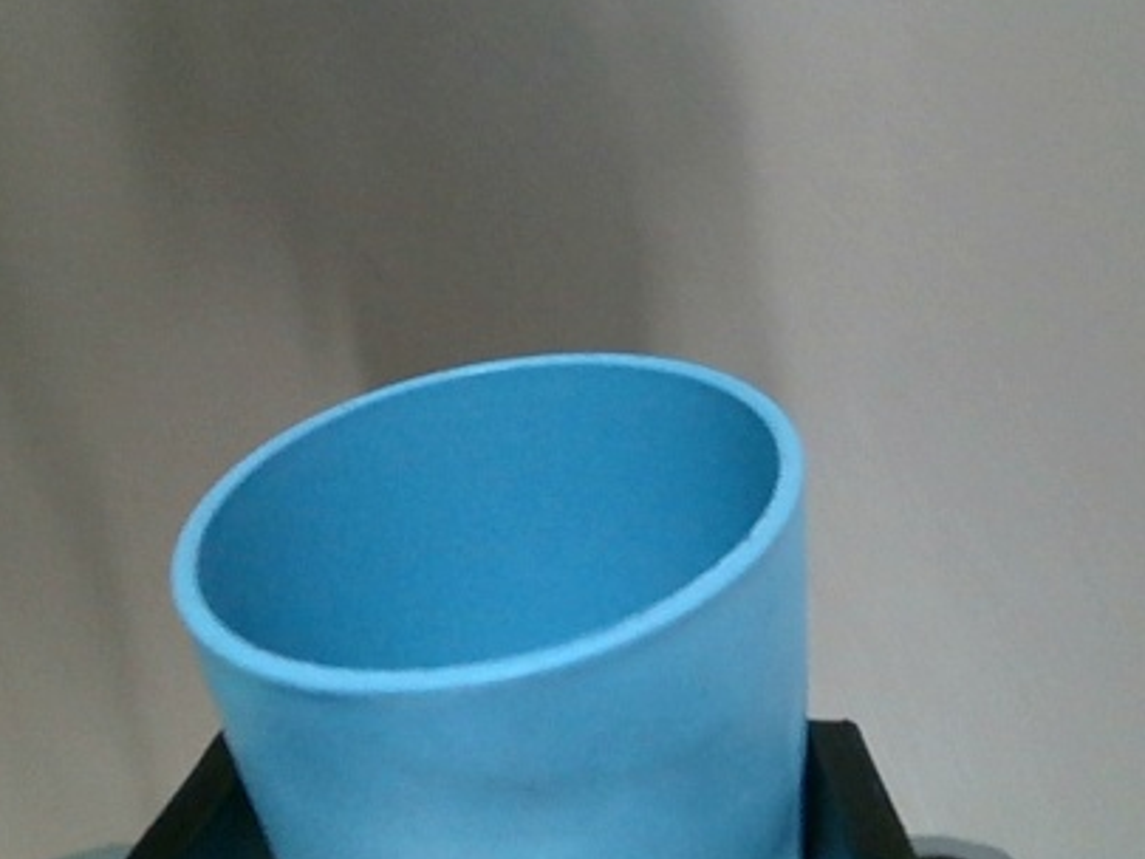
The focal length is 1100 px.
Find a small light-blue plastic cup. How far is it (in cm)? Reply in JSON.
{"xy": [490, 606], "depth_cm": 17.8}
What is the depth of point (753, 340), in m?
0.254
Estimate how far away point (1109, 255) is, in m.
0.249
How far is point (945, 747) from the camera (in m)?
0.258
